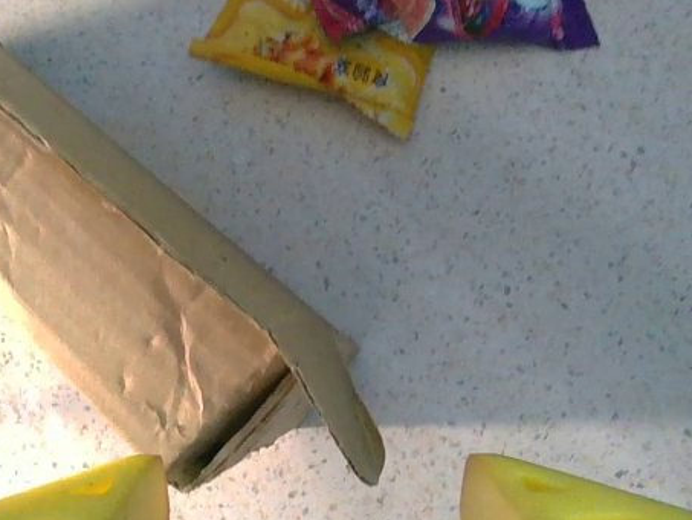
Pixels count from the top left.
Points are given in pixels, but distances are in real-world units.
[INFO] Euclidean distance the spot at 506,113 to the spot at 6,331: 12.2 in
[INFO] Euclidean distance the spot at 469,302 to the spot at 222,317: 7.5 in
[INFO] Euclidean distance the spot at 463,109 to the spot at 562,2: 3.3 in
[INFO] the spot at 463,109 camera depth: 13.5 in
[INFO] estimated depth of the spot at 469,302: 12.2 in
